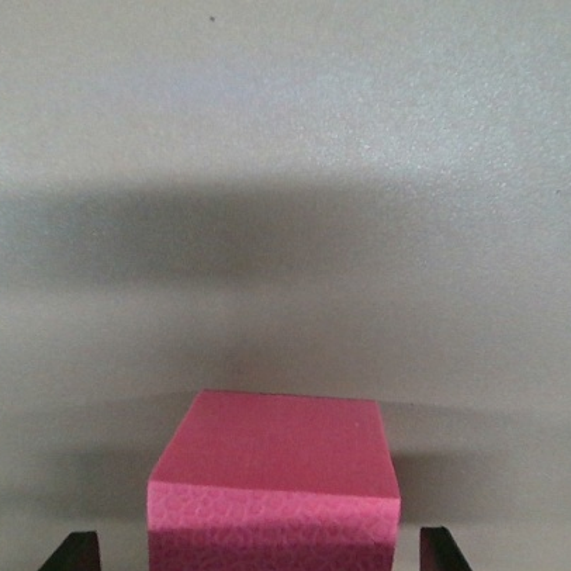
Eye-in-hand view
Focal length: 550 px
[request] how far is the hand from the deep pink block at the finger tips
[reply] 4.6 cm
